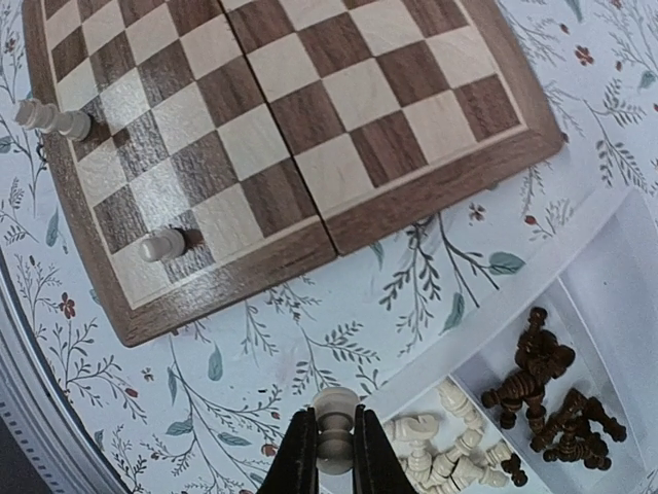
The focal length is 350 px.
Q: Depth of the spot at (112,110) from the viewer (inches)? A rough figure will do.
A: The spot at (112,110) lies at roughly 6 inches from the camera.
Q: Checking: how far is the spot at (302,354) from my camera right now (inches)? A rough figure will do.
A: The depth of the spot at (302,354) is 8 inches.
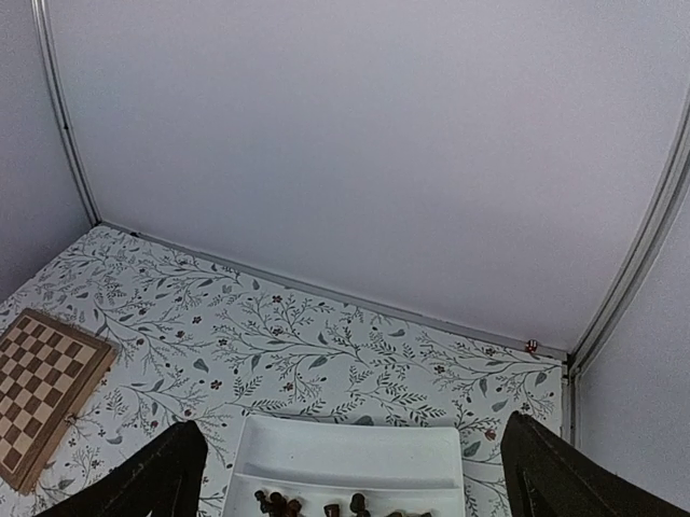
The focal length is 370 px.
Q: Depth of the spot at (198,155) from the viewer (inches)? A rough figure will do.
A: The spot at (198,155) lies at roughly 24 inches from the camera.
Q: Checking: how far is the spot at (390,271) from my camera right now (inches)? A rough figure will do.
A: The depth of the spot at (390,271) is 23 inches.
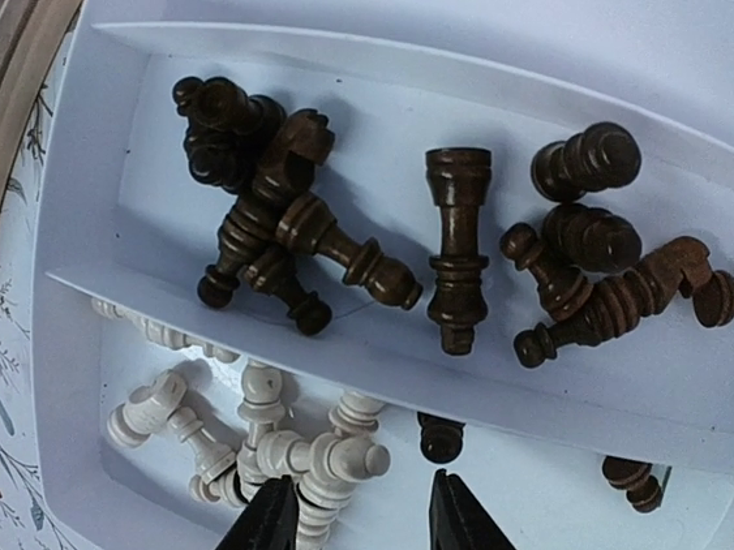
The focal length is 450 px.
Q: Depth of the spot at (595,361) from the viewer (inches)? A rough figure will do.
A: The spot at (595,361) lies at roughly 5 inches from the camera.
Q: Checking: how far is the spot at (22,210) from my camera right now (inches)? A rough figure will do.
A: The depth of the spot at (22,210) is 6 inches.
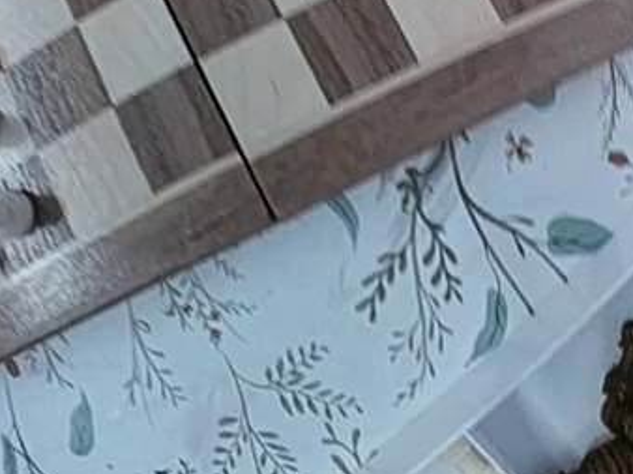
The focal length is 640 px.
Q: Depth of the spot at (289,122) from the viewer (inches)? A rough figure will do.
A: The spot at (289,122) lies at roughly 7 inches from the camera.
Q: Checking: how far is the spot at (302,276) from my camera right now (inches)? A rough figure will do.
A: The depth of the spot at (302,276) is 8 inches.
